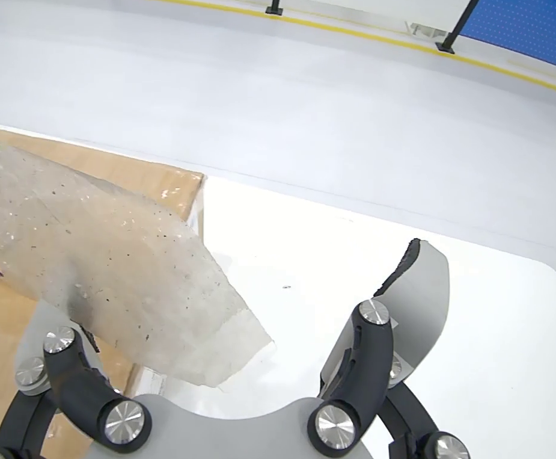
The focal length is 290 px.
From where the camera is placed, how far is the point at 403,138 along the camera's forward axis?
1.624 meters

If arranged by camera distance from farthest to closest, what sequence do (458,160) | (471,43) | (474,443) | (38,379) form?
(471,43) > (458,160) > (474,443) > (38,379)

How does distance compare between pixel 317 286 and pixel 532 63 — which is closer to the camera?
pixel 317 286

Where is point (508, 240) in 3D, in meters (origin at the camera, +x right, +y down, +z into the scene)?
(1.019, 0.052, 1.339)

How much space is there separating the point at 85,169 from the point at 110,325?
6.97 inches

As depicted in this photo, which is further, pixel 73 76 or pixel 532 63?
pixel 532 63

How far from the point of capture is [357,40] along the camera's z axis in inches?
88.18

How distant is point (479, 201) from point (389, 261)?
1321 mm

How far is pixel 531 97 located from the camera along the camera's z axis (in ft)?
7.307

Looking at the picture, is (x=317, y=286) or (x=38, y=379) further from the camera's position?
(x=317, y=286)

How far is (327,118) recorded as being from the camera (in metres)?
1.609

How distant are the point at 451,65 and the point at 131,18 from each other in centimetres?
241.8

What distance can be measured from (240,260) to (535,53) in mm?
3214

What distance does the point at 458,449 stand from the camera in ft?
0.233

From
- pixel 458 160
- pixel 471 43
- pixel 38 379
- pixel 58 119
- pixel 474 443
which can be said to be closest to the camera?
pixel 38 379

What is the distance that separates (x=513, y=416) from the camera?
1.105 ft

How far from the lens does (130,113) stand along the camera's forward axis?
1.368m

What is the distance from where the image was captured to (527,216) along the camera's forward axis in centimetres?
145.2

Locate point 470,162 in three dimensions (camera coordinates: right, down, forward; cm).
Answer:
(102.3, -35.6, 161.0)

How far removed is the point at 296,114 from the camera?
5.192 ft

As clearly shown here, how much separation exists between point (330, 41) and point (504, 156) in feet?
4.620

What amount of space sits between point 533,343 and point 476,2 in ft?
8.947

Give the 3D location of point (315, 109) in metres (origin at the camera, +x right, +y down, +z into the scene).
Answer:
(0.197, -0.672, 1.642)
